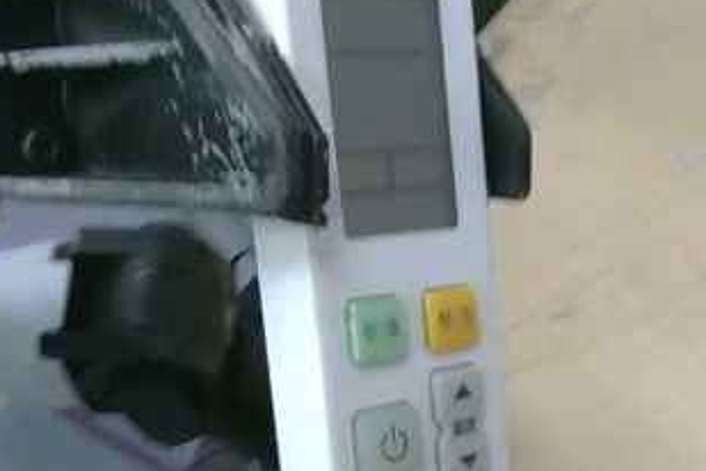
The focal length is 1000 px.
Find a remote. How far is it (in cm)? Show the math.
Pixel: (378, 286)
Edges: (275, 399), (500, 380)
Size in pixels = √((500 − 275)² + (399 − 380)²) = 226 px
True size ≈ 3.7 cm
Depth = focal length × true size / size in pixels = 1000 × 3.7 / 226 = 16.4 cm
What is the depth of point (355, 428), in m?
0.153
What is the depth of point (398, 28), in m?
0.154
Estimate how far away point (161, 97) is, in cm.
15.8
